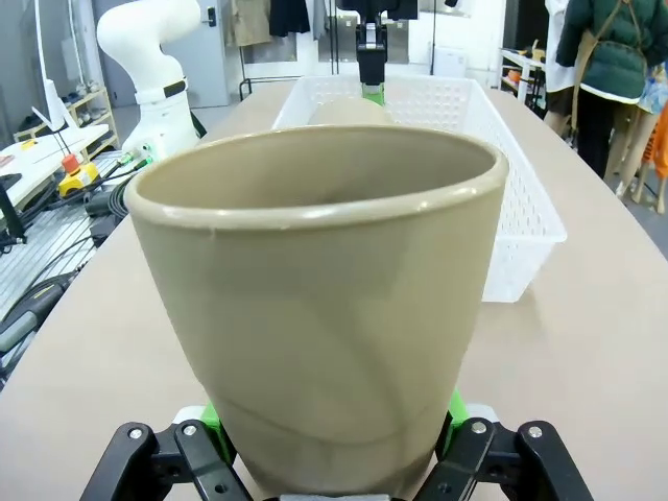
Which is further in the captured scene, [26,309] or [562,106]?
[562,106]

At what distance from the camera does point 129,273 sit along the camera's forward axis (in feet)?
0.983

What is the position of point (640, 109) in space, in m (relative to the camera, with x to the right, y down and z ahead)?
(1.551, -0.802, 1.364)

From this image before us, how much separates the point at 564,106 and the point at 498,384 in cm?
211.9

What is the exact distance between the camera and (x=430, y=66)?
3390 millimetres

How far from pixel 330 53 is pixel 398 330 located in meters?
3.985

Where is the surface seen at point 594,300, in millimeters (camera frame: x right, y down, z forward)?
(211, 28, 260)

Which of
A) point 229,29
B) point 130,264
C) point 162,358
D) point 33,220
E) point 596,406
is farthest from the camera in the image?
point 229,29

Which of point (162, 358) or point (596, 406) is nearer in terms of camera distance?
point (596, 406)

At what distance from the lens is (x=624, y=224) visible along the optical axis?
0.343 metres

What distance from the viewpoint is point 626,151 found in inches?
62.29

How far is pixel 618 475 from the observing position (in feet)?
0.496

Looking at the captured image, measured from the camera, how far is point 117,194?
63.0 centimetres

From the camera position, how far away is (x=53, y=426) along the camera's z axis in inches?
7.25

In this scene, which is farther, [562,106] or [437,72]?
[437,72]

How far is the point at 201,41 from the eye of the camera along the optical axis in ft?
9.988

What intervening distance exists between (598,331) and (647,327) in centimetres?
5.6

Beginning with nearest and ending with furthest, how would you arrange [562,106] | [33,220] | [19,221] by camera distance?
[19,221] < [33,220] < [562,106]

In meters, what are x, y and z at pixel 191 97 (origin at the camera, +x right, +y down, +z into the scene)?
(-1.491, -1.738, 3.454)

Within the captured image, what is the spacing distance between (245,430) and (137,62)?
762 mm

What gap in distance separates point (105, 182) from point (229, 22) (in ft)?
10.757

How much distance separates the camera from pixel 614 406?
0.186m
